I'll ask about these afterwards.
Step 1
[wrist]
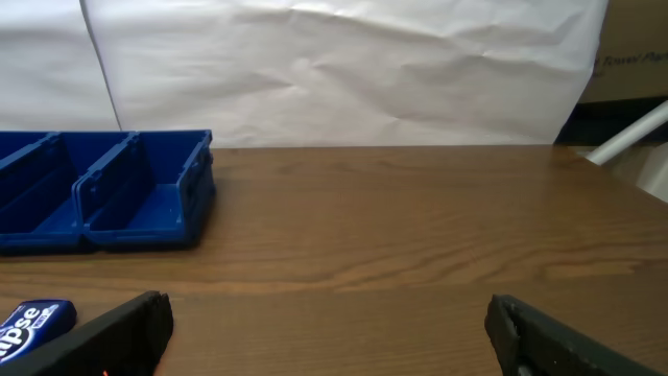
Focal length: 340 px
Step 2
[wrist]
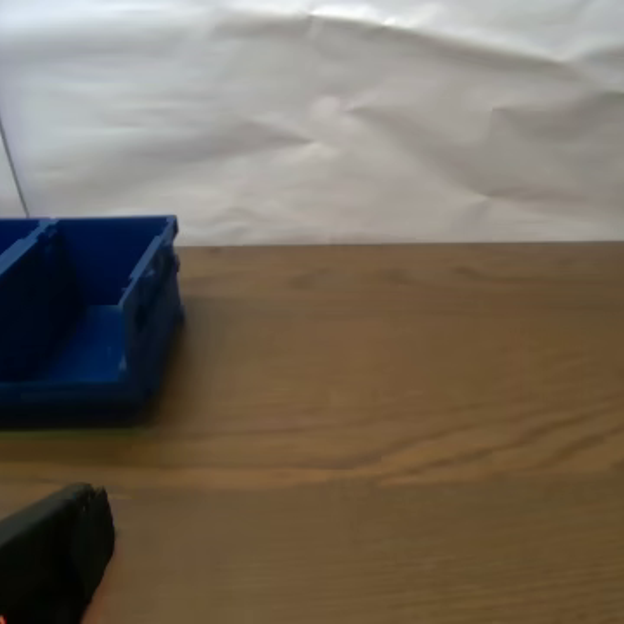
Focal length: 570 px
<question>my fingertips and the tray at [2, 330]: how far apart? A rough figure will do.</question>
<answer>361mm.</answer>
